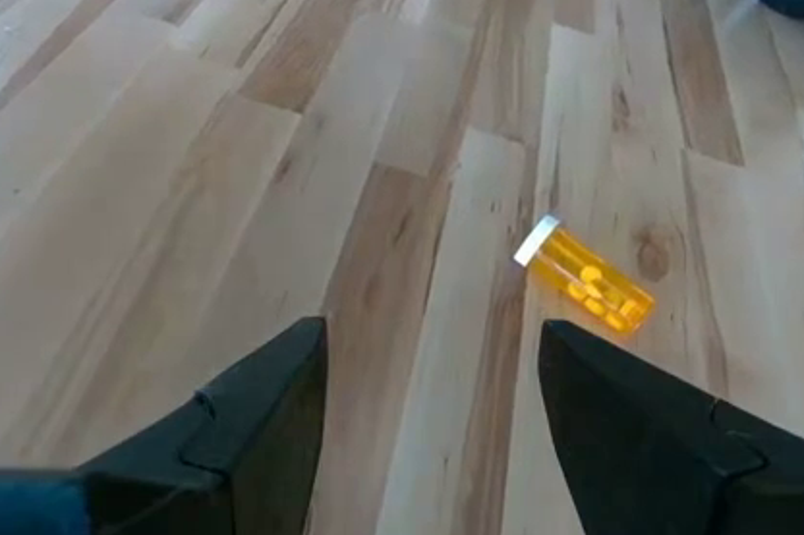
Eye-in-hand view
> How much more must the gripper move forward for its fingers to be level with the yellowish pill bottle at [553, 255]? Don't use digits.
one hundred eighty-one millimetres
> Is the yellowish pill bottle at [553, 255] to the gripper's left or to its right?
right
